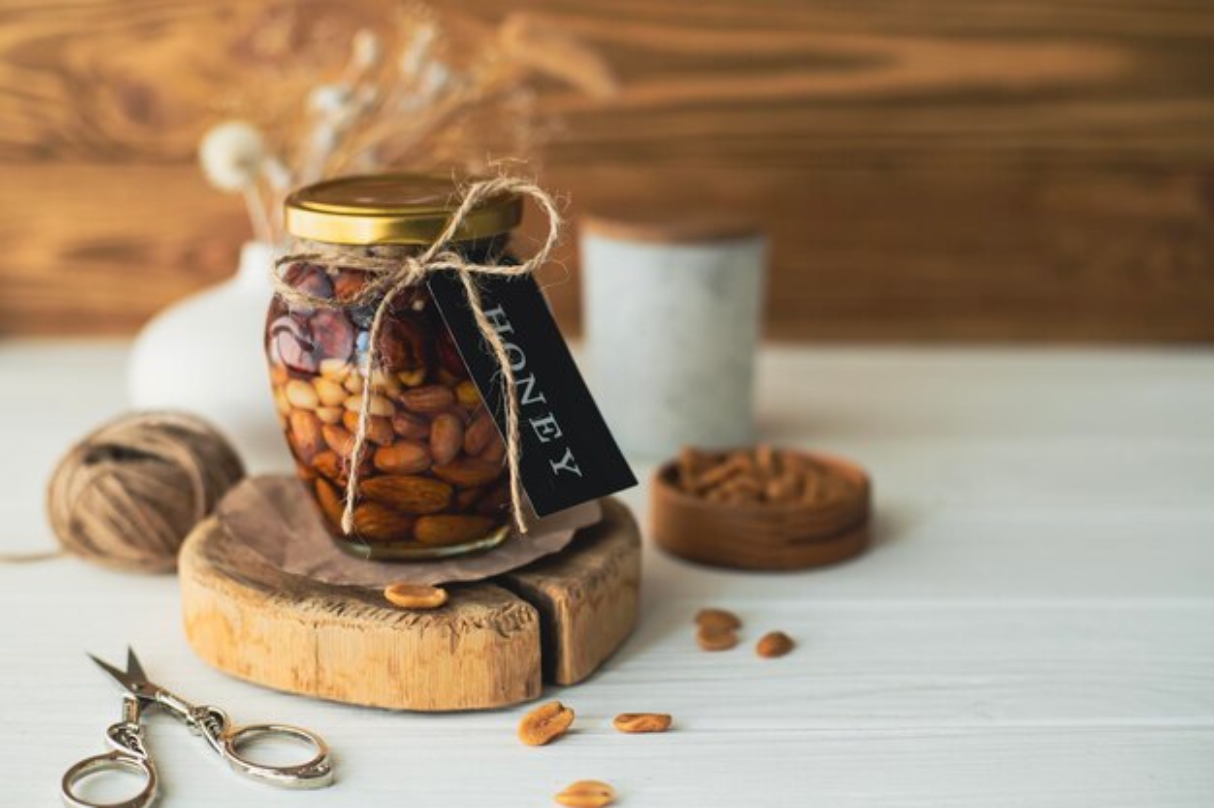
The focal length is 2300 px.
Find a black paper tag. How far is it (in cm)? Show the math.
Location: (540, 390)
Opposite edges: (452, 274), (596, 497)
Size in the image = sqrt((596 - 452)^2 + (497 - 274)^2) = 265 px
True size ≈ 8.0 cm
Distance = focal length * true size / size in the image = 2300 * 8.0 / 265 = 69.4 cm
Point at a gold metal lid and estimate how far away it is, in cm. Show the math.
Location: (392, 210)
Opposite edges: (286, 210), (520, 212)
Size in the image = sqrt((520 - 286)^2 + (212 - 210)^2) = 234 px
True size ≈ 6.9 cm
Distance = focal length * true size / size in the image = 2300 * 6.9 / 234 = 67.8 cm
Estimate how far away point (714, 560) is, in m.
0.78
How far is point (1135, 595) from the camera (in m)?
0.76
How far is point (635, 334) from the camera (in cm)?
89.4
